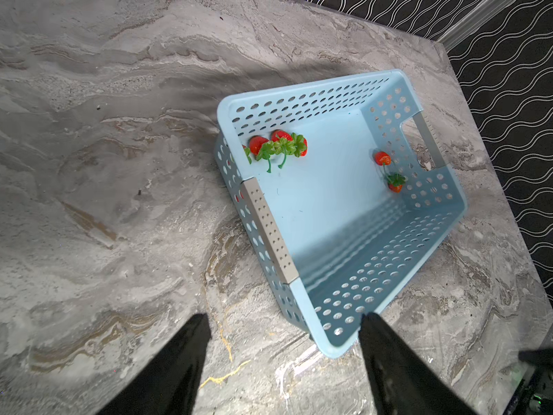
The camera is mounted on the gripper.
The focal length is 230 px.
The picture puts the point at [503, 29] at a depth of 21 in.
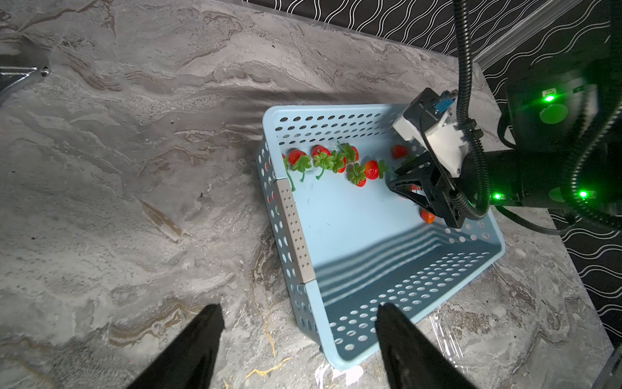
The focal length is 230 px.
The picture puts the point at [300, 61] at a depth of 14 in.
